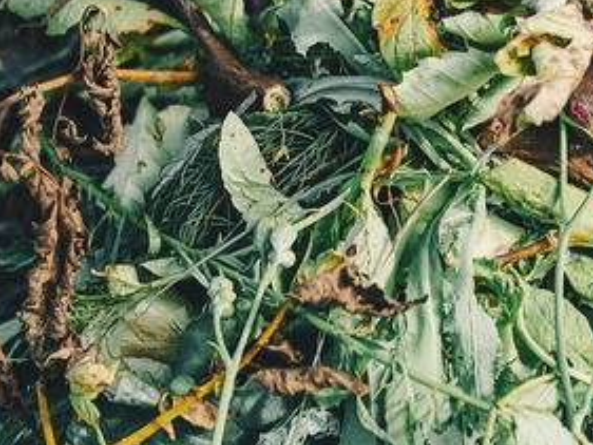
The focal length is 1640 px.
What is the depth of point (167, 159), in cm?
68.9
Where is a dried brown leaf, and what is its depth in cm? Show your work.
Pixel: (49, 237)
Opposite edges: (34, 91), (55, 353)
Apparent size = √((55 - 34)² + (353 - 91)²) = 263 px
Real size ≈ 10.1 cm
Distance from the camera = focal length · real size / apparent size = 1640 · 10.1 / 263 = 63.0 cm
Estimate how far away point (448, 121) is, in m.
0.65
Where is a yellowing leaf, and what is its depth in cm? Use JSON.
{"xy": [404, 20], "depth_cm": 64.9}
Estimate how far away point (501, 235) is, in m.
0.66
